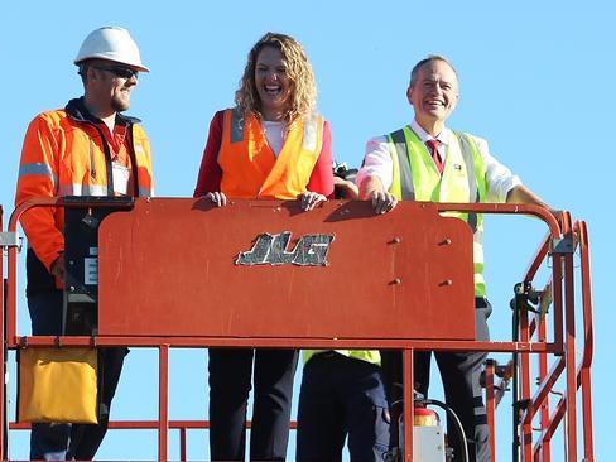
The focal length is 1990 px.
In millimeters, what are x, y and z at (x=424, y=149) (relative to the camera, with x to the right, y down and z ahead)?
(731, -510, 12458)

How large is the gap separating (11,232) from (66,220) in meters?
0.36

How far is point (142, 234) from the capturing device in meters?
11.2

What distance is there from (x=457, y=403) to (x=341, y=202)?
1554 mm

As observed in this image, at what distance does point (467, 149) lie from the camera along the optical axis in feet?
41.3

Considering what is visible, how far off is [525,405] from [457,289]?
5.08ft

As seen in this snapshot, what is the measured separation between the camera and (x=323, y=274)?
11.3 meters

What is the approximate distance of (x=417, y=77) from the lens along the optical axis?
1261cm

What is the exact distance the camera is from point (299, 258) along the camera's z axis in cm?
1127

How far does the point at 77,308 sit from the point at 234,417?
1091mm

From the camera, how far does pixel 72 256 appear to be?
37.3 ft

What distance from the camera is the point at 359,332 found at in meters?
11.2

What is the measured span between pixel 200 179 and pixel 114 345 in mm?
1289

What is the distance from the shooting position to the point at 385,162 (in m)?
12.3

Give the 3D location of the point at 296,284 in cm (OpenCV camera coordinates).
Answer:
(-7, 30, 1125)

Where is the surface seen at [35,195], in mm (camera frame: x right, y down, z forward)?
(-1615, -214, 11774)

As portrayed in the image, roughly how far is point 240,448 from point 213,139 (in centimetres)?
186

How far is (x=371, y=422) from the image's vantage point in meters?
11.6
